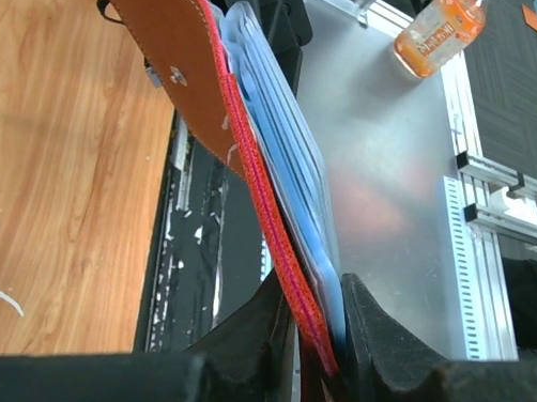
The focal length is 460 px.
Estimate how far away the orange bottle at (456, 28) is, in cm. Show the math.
Actual size ≈ 9.8 cm
Edges: (431, 2), (470, 43)
Size in the image = sqrt((470 - 431)^2 + (43 - 2)^2) = 57 px
Distance = focal length * actual size / size in the image = 460 * 9.8 / 57 = 79.1 cm
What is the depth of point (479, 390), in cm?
3.3
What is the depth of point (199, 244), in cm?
52.1
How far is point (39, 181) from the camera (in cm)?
45.1
